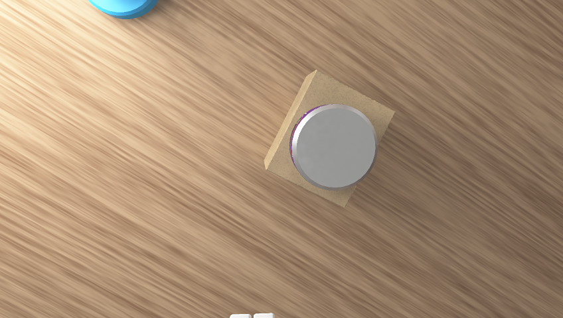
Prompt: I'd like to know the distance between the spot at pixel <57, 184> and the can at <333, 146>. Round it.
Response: The segment joining the spot at pixel <57, 184> and the can at <333, 146> has a length of 34 centimetres.

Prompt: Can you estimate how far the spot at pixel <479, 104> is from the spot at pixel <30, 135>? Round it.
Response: Measured point to point, the spot at pixel <30, 135> and the spot at pixel <479, 104> are 55 centimetres apart.

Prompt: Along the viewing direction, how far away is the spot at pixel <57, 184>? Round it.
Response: The picture puts the spot at pixel <57, 184> at a depth of 47 centimetres.

